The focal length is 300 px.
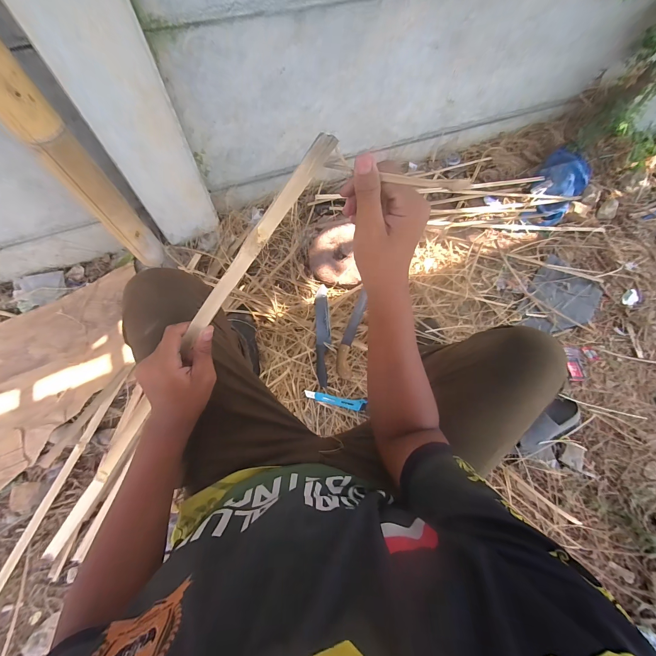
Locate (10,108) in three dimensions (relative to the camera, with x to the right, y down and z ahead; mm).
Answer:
(-554, -384, 519)

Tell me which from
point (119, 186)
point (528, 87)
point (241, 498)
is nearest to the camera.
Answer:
point (241, 498)

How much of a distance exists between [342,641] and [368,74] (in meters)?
1.099

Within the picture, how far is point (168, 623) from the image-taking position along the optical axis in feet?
0.625

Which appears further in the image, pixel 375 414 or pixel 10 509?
pixel 10 509

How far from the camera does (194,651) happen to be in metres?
0.166

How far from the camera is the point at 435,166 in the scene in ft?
3.757

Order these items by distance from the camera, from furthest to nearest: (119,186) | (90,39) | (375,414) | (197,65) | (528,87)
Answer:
1. (528,87)
2. (119,186)
3. (197,65)
4. (90,39)
5. (375,414)

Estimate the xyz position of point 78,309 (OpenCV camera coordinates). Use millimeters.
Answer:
(-805, -58, 959)

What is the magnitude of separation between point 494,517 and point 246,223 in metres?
1.047

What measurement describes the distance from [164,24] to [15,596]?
1.246 meters

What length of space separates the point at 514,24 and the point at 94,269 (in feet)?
4.854

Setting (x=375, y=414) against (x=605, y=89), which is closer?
(x=375, y=414)

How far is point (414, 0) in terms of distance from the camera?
688 mm

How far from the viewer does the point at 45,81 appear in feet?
2.000

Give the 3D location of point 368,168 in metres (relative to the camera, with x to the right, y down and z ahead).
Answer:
(0.036, -0.140, 0.260)

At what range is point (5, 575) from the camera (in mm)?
659

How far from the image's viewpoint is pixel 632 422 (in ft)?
2.613

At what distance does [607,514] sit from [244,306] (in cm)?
106.8

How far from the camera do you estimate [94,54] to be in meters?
0.533

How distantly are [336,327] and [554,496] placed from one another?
0.685 meters

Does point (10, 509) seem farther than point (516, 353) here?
Yes

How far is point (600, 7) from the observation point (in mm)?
844
